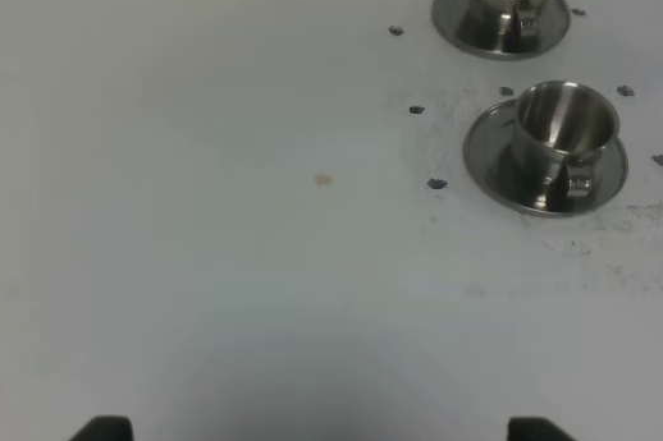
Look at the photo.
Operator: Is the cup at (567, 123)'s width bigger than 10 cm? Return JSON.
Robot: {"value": false}
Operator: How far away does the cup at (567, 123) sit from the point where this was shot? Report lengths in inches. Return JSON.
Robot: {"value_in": 18.2}
